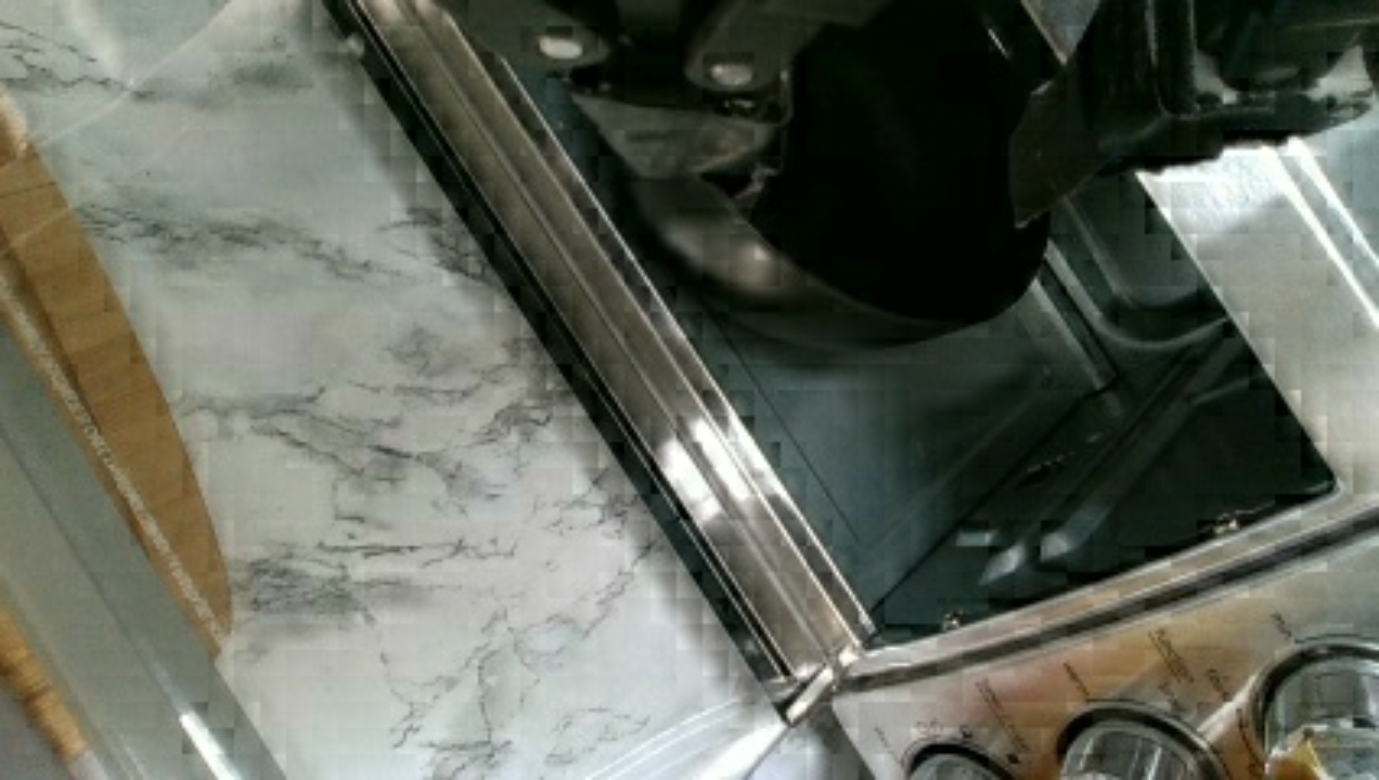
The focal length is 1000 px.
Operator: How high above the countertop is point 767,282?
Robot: 3.0 inches
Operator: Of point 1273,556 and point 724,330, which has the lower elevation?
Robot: point 724,330
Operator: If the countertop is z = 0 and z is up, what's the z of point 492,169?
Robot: 1.5 inches
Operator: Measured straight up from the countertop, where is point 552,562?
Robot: 0.0 inches
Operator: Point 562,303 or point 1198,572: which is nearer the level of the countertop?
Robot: point 562,303
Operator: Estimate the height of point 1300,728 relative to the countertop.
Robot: 6.2 inches
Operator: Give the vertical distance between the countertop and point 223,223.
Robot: 0.0 inches
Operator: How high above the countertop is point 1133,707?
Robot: 4.6 inches
